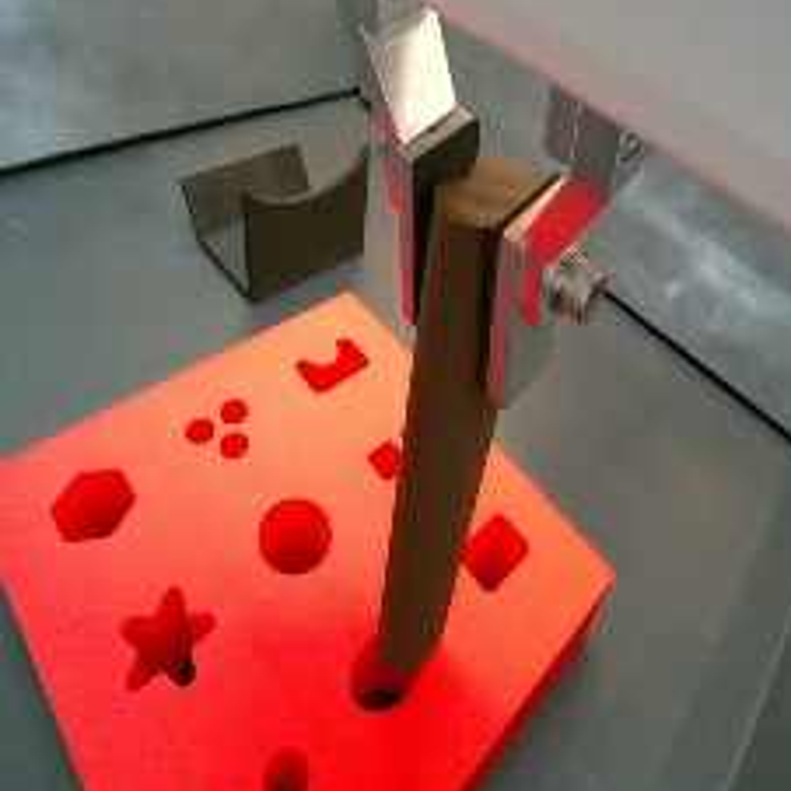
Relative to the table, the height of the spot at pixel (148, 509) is 5 cm.
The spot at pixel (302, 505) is 5 cm above the table.
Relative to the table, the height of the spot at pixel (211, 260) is 0 cm.
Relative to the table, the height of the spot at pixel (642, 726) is 0 cm.
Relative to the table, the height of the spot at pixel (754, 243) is 7 cm.
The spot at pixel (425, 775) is 5 cm above the table.
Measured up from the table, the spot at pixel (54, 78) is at 4 cm.
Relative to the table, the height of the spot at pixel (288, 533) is 3 cm.
